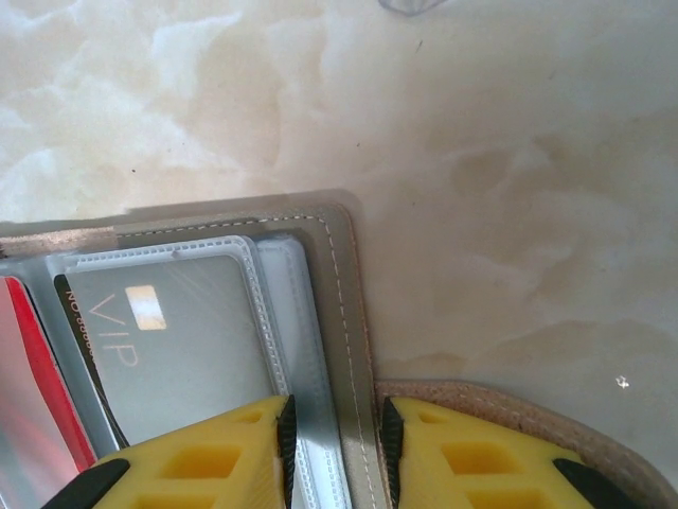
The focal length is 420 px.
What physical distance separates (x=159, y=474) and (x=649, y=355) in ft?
0.272

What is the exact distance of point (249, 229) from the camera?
0.297 feet

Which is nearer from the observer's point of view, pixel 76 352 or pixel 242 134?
pixel 242 134

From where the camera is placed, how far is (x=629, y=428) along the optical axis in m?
0.077

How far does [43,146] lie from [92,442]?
85 mm

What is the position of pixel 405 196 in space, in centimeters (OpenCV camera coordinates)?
(1.2, -1.2, 7.8)

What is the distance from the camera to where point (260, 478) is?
6.1 cm

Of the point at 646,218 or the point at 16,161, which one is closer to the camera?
the point at 646,218

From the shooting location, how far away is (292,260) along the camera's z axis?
84 millimetres

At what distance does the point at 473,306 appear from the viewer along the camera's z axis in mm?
80

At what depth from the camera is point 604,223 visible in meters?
0.068

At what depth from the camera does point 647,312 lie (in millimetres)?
70

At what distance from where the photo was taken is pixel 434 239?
0.257ft

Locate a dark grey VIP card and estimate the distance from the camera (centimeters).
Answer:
[181,340], 9.9 centimeters

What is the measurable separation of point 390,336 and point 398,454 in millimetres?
23

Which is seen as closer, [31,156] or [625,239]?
[625,239]

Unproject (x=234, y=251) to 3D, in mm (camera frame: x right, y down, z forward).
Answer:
(-22, -2, 87)

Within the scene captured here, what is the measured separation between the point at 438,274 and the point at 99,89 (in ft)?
0.280
